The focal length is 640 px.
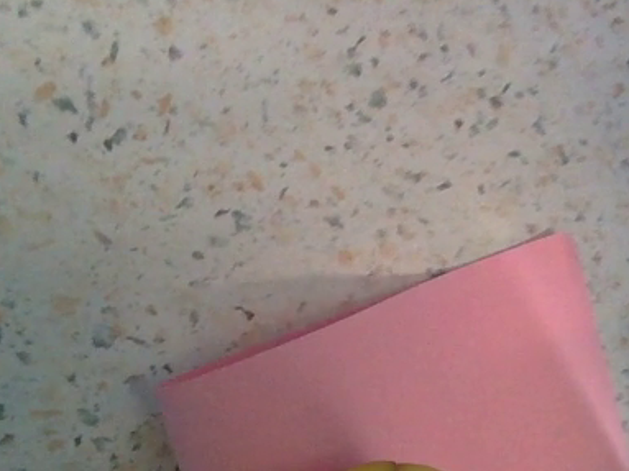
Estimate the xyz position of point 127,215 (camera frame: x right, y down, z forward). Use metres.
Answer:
(-0.028, -0.003, 0.102)

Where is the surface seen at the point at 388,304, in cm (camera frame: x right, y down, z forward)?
(1.4, 1.3, 11.6)

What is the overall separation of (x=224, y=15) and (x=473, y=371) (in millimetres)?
79

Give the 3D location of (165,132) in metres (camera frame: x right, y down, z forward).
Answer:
(-0.023, -0.016, 0.106)

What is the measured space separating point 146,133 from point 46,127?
0.014 m

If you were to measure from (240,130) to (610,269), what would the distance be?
0.297 feet

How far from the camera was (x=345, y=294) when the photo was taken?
11.4cm

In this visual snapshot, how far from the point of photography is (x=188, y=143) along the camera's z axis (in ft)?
0.351

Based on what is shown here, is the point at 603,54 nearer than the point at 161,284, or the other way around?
the point at 161,284

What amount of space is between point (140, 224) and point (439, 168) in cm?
5.8

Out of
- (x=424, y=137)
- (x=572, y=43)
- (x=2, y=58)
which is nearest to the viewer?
(x=2, y=58)

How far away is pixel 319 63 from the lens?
119 millimetres

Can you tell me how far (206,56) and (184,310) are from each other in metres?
0.042

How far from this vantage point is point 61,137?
99 millimetres

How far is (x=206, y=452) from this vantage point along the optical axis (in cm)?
9.7

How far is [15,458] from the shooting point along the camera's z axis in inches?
3.57

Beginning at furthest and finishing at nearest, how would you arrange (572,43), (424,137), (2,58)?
(572,43) → (424,137) → (2,58)

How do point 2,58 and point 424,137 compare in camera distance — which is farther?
point 424,137

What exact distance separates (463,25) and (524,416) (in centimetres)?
8.2

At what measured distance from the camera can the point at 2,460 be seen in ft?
0.296

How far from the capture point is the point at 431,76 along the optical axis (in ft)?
0.422

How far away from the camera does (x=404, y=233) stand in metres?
0.121
